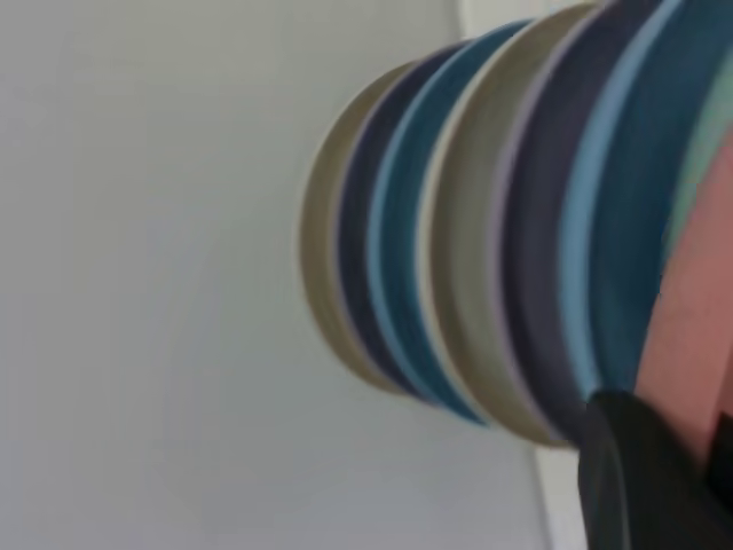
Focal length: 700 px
distance camera point [263, 290]
Measure in mm. Tell me briefly. Around 465 mm.
distance camera point [628, 316]
Measure in mm. Tell me briefly. Around 227 mm.
distance camera point [123, 455]
Measure in mm. Tell me briefly. Around 428 mm.
